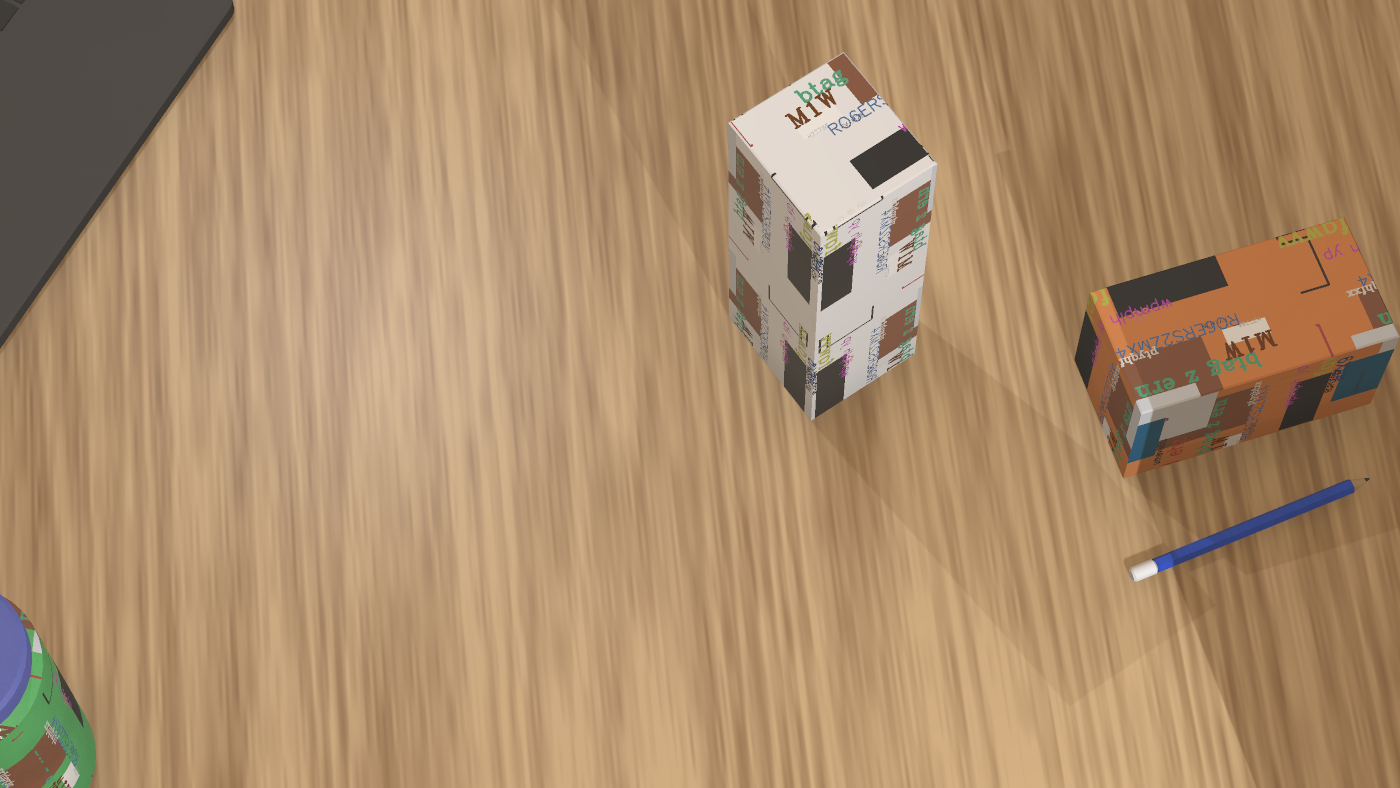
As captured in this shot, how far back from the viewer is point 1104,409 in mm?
1526

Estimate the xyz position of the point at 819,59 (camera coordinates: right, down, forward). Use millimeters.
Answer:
(63, -177, 1634)

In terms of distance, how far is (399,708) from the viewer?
148.3 cm

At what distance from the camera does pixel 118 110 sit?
161.2 cm

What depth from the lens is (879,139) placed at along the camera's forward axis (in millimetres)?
1387

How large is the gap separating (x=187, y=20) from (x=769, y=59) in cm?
30.8

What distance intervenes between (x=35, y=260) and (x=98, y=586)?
0.179 m

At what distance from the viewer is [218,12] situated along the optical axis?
163.6 centimetres

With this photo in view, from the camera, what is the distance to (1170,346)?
58.06 inches

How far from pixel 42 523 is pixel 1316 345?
62.7 centimetres

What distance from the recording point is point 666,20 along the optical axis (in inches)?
64.77

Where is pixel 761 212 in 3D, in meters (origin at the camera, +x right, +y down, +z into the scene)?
(0.028, -0.084, 1.423)

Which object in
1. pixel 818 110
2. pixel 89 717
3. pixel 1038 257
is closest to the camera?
pixel 818 110

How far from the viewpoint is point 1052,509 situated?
4.999 feet

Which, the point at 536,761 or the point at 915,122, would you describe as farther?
the point at 915,122

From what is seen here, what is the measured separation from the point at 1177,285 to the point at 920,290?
0.405ft

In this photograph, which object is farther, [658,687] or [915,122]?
[915,122]
